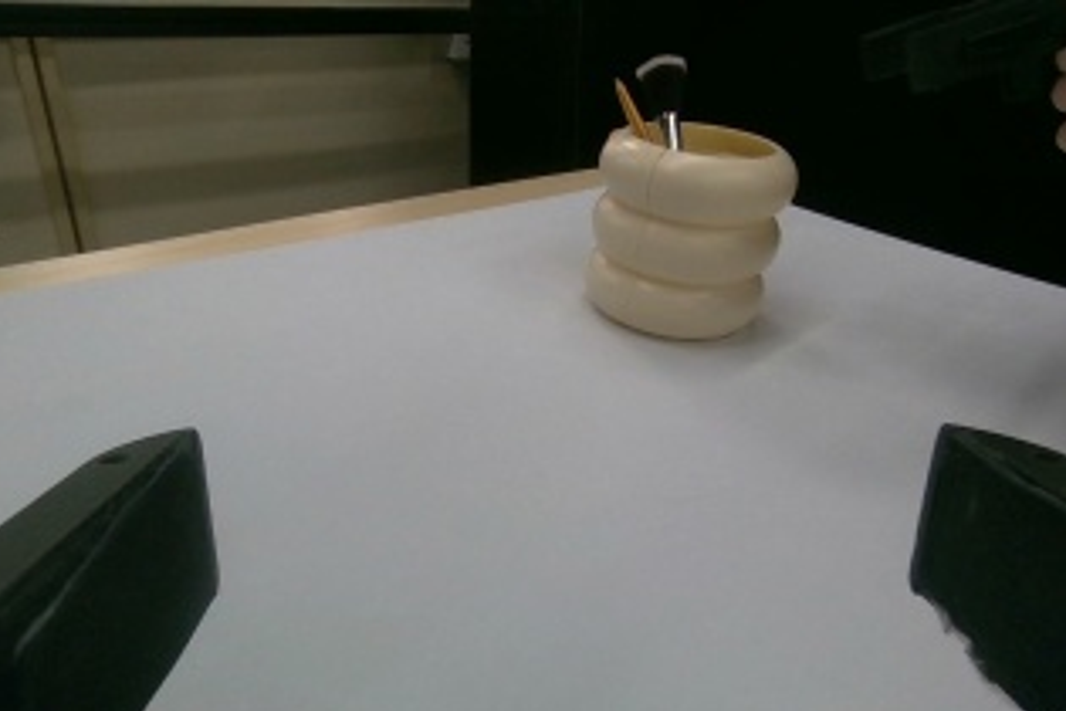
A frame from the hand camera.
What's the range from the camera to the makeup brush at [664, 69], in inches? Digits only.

16.0

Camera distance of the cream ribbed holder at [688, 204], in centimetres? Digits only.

36.1

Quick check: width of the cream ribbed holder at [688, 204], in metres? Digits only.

0.097

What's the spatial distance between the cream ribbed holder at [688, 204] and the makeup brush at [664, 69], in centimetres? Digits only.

9.9

